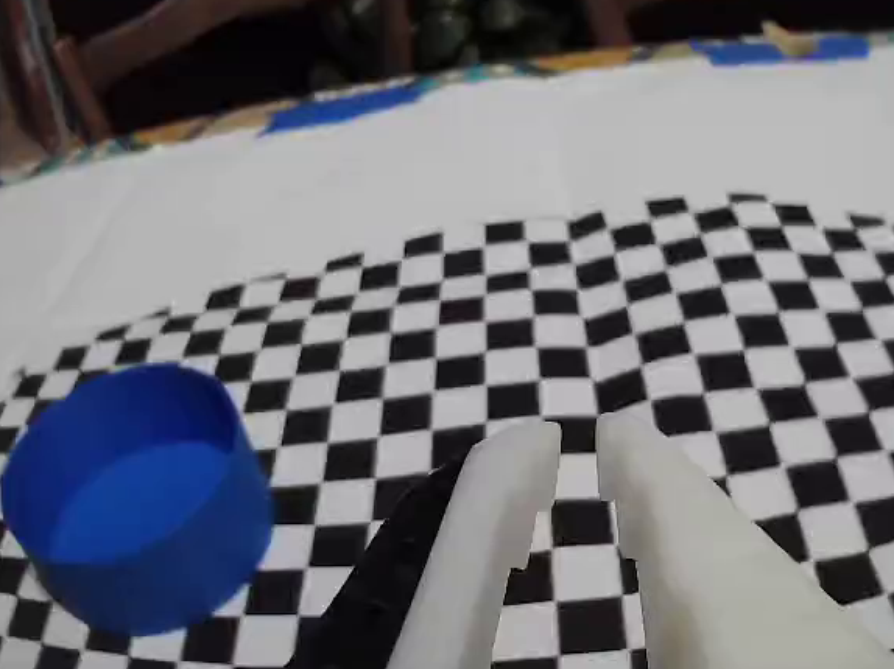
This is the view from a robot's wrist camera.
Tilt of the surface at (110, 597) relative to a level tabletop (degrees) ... 90°
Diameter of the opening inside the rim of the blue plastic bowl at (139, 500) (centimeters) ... 10.1 centimeters
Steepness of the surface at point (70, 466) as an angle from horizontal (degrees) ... 87°
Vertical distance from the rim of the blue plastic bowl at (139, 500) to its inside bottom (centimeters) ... 4.1 centimeters
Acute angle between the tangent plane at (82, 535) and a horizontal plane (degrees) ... 4°
